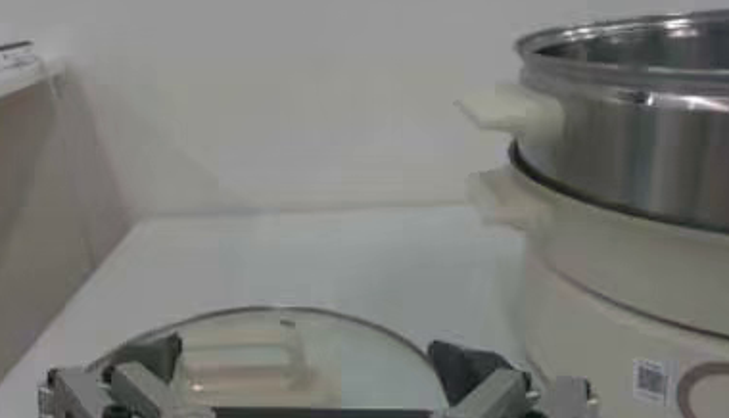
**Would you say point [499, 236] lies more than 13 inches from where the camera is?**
yes

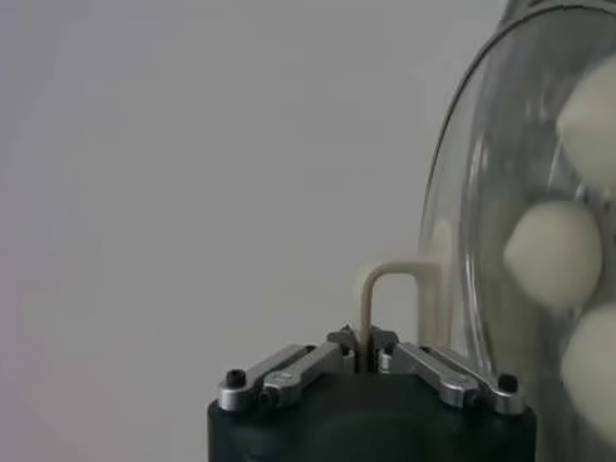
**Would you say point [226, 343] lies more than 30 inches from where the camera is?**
no

